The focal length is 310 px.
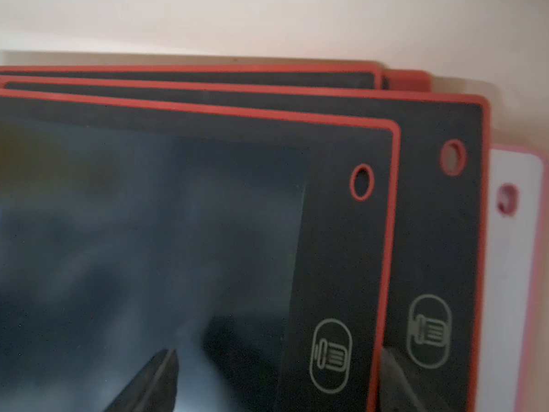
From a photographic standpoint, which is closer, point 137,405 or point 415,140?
point 137,405

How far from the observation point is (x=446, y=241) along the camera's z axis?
9.9 centimetres

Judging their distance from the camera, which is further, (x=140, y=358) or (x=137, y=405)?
(x=140, y=358)

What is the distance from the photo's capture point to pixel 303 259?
0.105 meters

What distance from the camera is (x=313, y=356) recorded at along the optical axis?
0.099 meters

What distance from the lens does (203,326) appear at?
0.110 metres

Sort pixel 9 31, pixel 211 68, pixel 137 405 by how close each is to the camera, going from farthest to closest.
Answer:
pixel 9 31
pixel 211 68
pixel 137 405

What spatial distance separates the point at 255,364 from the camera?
0.339ft

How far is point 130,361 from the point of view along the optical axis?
11.7cm

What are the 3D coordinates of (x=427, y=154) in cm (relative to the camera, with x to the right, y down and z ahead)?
(5.1, -1.6, 10.3)

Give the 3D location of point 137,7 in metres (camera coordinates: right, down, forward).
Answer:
(-0.064, -0.087, 0.141)

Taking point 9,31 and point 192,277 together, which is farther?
point 9,31

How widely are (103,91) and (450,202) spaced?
0.473 ft

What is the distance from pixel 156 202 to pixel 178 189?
11mm

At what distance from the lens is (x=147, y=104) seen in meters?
0.126

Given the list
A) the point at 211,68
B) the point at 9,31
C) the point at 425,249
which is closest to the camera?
the point at 425,249

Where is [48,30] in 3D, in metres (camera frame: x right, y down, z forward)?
(-0.119, -0.086, 0.159)

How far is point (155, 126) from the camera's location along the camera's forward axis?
0.123 metres

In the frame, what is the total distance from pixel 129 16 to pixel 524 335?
7.92 inches

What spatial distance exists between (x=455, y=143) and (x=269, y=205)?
6.5cm

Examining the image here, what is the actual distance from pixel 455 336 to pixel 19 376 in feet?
0.551

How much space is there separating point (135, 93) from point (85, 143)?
2.9cm

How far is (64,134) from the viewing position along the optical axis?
135mm
